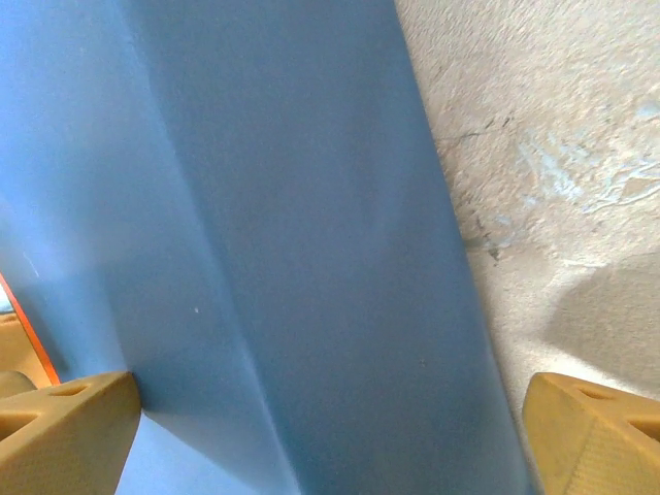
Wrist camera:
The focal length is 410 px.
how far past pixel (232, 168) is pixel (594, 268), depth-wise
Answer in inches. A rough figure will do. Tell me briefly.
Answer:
Taking pixel (232, 168) as the reference, pixel (594, 268) is farther away by 1 in.
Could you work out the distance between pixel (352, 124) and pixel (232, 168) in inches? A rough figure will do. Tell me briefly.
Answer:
The vector from pixel (352, 124) to pixel (232, 168) has a length of 1 in.
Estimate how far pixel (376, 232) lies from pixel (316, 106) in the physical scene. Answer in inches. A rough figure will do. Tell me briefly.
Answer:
Pixel (376, 232) lies at a distance from pixel (316, 106) of about 1 in.
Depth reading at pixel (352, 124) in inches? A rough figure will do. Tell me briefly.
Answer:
In camera coordinates, pixel (352, 124) has a depth of 3 in.
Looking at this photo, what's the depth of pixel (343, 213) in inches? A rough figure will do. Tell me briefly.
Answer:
From the viewpoint of this photo, pixel (343, 213) is 3 in away.
